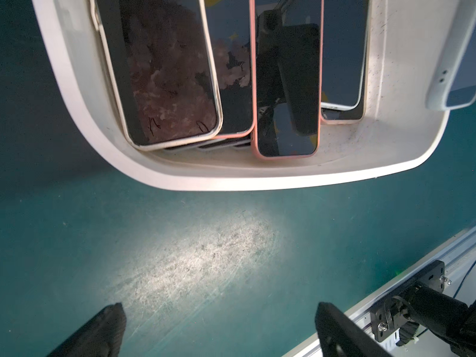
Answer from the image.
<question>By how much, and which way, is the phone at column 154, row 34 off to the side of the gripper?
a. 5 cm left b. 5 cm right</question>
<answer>a</answer>
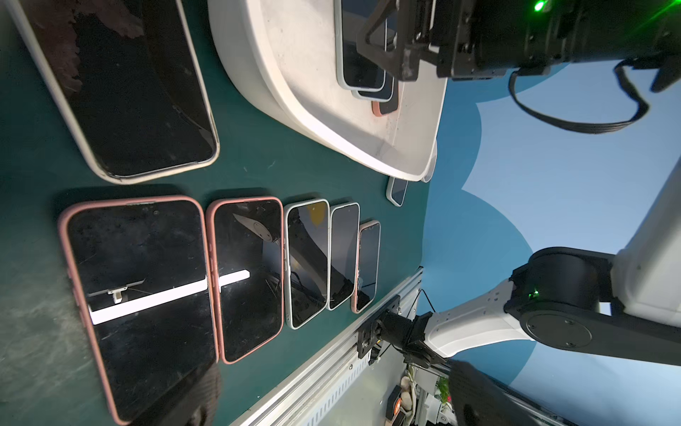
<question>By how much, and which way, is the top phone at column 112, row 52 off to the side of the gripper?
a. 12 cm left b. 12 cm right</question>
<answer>a</answer>
